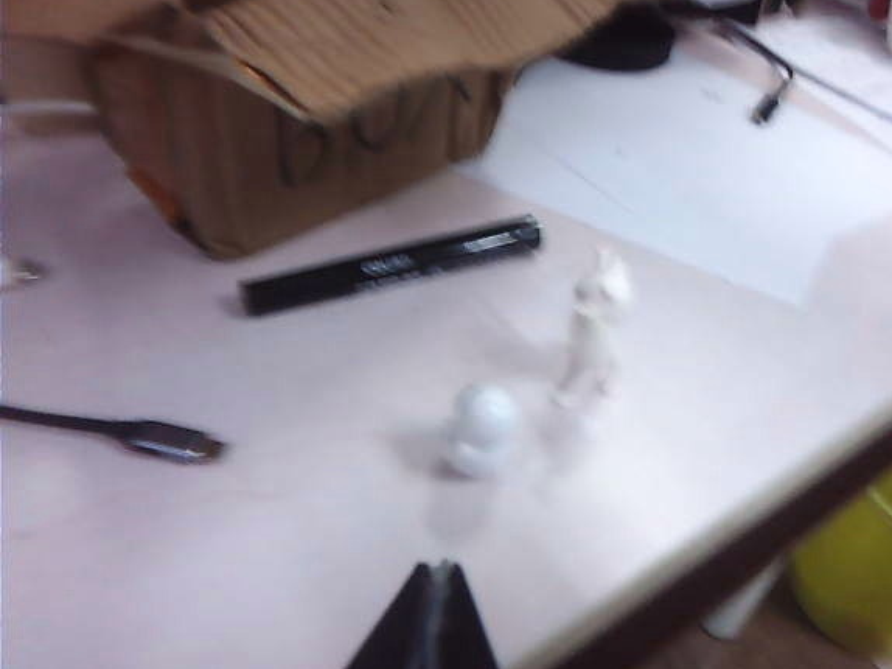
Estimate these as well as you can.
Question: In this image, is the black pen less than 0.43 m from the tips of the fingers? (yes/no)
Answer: yes

